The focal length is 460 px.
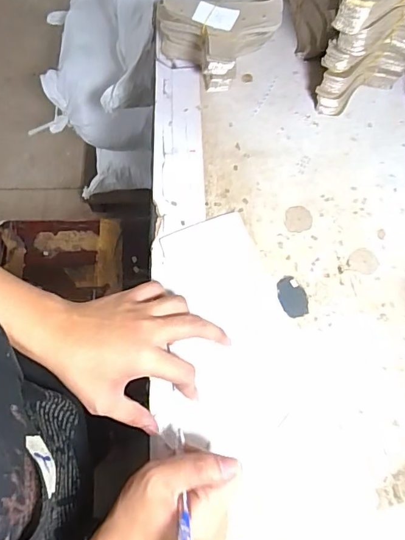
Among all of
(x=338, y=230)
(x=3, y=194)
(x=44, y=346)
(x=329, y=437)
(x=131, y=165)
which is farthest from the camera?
(x=3, y=194)

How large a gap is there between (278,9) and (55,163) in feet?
3.79

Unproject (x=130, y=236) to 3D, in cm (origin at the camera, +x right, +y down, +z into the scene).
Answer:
(-13.0, -6.2, 80.9)

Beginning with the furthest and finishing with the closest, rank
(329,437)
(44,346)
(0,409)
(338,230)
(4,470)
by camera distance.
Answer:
(338,230) > (329,437) > (44,346) > (0,409) > (4,470)

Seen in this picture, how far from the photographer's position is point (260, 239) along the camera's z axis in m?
0.50

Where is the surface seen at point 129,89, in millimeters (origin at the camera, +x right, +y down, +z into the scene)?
(-132, -327, 783)

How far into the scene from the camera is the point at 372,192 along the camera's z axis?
523mm

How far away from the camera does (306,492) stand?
0.44 m

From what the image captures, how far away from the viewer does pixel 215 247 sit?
49.3cm

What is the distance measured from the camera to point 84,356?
1.286 ft

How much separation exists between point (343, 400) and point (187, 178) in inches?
10.91

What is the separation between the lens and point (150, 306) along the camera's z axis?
0.43m

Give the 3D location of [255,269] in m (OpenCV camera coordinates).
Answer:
(0.055, -0.003, 0.491)

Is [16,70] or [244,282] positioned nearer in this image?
[244,282]

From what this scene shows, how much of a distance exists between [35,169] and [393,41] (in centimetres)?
124.9

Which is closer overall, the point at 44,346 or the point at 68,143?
the point at 44,346

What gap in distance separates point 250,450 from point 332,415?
85 mm

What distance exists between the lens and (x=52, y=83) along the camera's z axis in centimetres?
101.3

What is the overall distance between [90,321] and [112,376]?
0.165 ft

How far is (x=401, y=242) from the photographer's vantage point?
1.666 feet

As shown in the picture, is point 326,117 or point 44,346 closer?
point 44,346

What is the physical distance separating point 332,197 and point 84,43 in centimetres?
79.3

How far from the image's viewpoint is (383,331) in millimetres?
483
